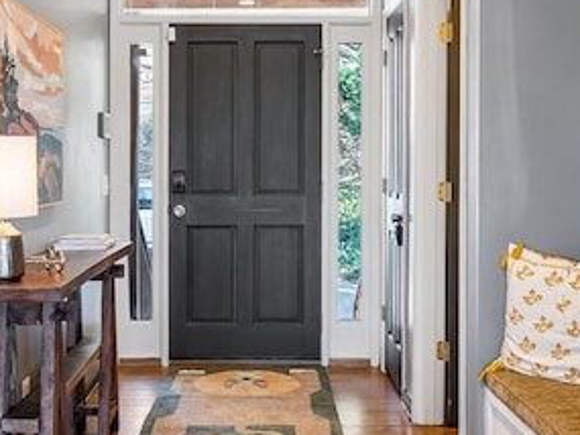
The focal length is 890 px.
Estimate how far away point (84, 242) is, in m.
3.771
